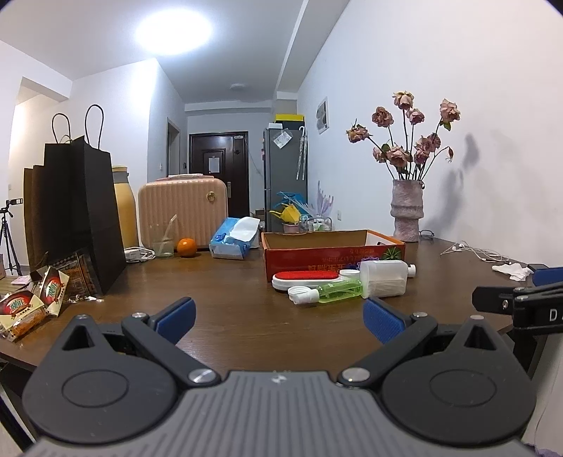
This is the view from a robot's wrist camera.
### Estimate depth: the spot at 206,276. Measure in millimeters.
592 mm

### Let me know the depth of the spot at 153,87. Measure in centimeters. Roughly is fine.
265 cm

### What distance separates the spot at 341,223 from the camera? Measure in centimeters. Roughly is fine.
230 cm

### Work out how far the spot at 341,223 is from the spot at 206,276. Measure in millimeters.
1862 mm

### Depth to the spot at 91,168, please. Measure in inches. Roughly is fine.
17 in

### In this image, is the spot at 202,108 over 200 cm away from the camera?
yep

